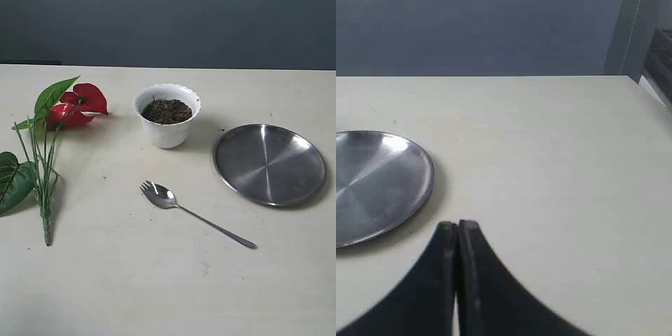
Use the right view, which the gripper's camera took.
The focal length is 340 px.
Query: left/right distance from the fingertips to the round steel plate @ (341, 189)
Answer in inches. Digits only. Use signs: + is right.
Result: -5.1
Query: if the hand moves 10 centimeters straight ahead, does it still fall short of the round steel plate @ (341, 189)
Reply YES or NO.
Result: YES
